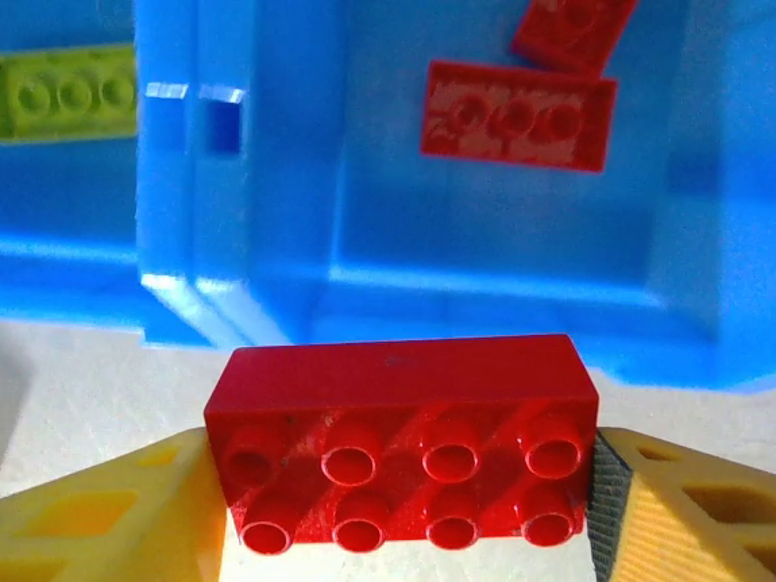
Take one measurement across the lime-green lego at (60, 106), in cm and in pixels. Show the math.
Physical span ≈ 3.3 cm
Edges: (57, 48), (63, 140)
Span in pixels = √((63 − 57)² + (140 − 48)²) = 92 px
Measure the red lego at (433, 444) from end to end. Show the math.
Physical span ≈ 6.2 cm
Edges: (212, 451), (592, 439)
Span in pixels = √((592 − 212)² + (451 − 439)²) = 380 px
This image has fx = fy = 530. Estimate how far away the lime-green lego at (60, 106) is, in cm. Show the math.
Depth = focal length × physical span / span in pixels = 530 × 3.3 / 92 = 19.0 cm
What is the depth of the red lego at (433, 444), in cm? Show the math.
Depth = focal length × physical span / span in pixels = 530 × 6.2 / 380 = 8.6 cm
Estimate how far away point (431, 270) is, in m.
0.212
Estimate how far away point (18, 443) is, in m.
0.237
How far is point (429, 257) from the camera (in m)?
0.212
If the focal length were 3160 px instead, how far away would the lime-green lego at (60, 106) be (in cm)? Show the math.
Depth = focal length × physical span / span in pixels = 3160 × 3.3 / 92 = 113.3 cm
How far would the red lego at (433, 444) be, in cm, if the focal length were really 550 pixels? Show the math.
Depth = focal length × physical span / span in pixels = 550 × 6.2 / 380 = 9.0 cm
